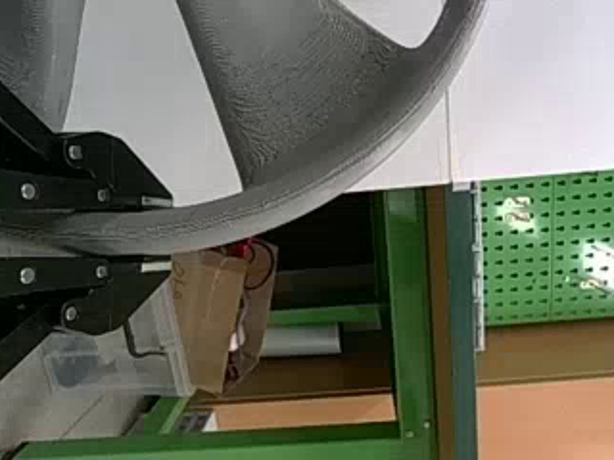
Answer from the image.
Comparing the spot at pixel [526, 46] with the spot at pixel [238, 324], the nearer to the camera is the spot at pixel [526, 46].
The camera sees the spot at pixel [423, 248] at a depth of 22 inches.
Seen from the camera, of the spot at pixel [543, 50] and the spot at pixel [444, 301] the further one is the spot at pixel [444, 301].
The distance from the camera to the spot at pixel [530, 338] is 49 inches.
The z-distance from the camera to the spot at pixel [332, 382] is 45 inches.
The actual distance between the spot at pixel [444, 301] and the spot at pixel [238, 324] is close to 23 inches.
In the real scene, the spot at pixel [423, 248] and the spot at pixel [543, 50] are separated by 11 inches, point to point.
